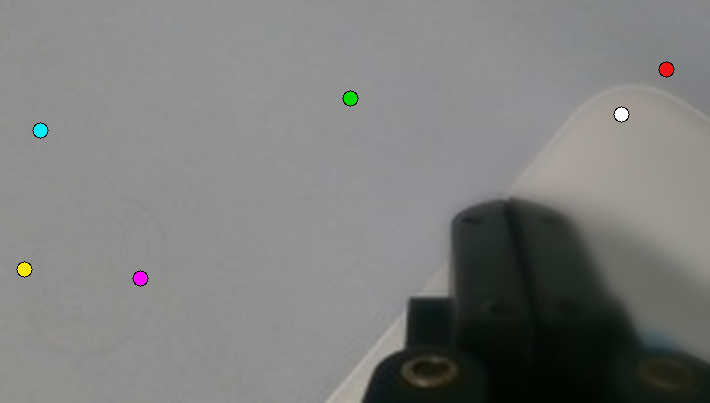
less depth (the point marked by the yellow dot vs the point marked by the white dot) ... point marked by the white dot
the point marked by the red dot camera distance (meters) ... 0.136
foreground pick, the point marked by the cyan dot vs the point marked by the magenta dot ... point marked by the magenta dot
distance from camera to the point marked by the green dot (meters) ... 0.162
